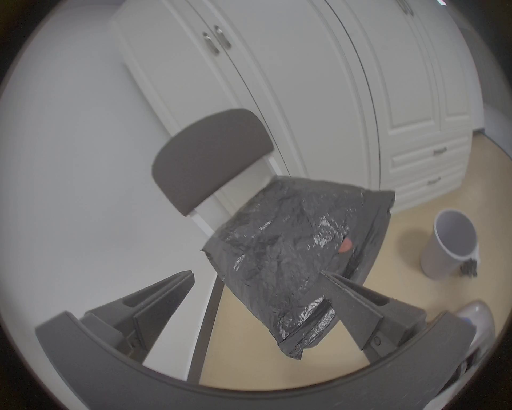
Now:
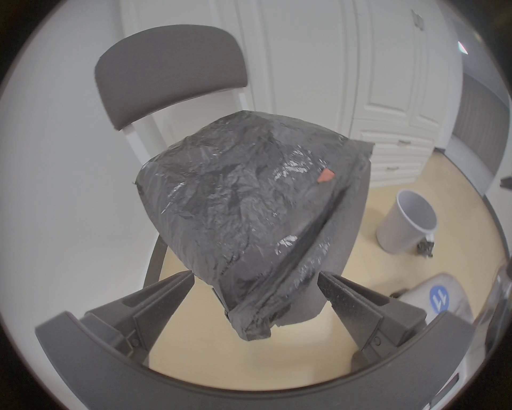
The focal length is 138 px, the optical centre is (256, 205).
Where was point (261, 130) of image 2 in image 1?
[294, 201]
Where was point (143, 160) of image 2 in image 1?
[208, 233]
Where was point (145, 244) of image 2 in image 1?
[208, 278]
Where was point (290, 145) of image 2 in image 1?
[317, 216]
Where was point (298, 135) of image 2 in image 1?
[322, 203]
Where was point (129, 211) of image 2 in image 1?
[195, 253]
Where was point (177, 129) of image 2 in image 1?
[227, 188]
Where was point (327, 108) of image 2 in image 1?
[353, 146]
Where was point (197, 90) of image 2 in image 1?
[237, 172]
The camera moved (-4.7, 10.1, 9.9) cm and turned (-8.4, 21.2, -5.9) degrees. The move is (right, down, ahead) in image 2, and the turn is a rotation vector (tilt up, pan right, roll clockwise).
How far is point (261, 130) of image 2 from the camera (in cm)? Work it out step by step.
In image 1: (294, 201)
Lens distortion: too large to triangulate
Estimated depth ≈ 27.5 cm
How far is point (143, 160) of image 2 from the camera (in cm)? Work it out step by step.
In image 1: (208, 233)
Lens distortion: too large to triangulate
Estimated depth ≈ 24.5 cm
